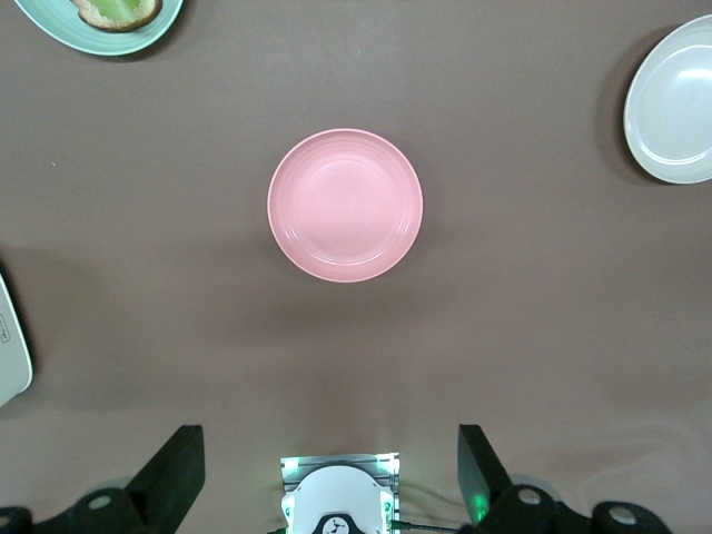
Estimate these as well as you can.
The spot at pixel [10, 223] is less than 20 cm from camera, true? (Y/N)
N.

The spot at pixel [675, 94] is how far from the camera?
53.9 cm.

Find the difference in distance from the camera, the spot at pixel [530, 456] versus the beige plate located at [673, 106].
17.6 cm.

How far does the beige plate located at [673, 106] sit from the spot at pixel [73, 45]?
72.6 cm.

